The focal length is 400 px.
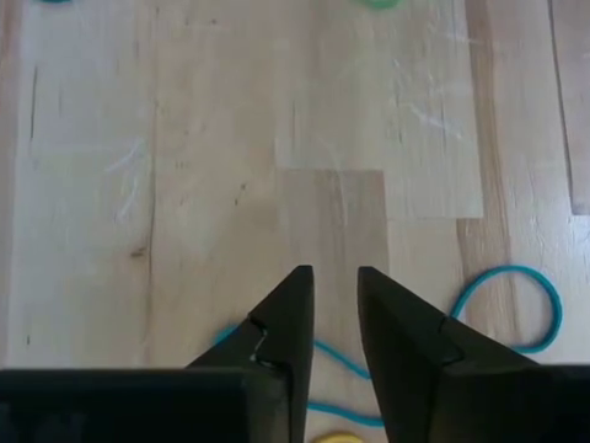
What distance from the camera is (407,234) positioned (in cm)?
15.8

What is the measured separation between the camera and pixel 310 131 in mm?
157

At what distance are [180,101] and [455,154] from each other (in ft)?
0.369

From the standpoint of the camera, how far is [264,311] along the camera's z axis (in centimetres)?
7.6

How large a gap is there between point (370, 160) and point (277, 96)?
45mm

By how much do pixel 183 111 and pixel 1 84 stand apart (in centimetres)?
6.2

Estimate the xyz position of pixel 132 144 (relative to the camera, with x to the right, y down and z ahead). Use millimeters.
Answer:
(-59, -28, 145)

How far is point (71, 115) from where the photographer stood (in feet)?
0.469

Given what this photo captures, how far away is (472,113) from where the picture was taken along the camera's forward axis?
16.9 centimetres

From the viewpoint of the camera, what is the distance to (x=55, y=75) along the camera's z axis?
144 mm

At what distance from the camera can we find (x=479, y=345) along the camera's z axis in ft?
0.214

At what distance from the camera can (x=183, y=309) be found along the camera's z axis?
0.465 feet

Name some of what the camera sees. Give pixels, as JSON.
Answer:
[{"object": "teal band", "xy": [505, 307]}]

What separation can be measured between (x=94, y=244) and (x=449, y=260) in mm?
134

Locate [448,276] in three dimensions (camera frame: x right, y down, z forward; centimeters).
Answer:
(6.2, 2.2, 15.9)

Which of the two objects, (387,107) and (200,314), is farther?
(387,107)

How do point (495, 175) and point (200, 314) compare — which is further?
point (495, 175)
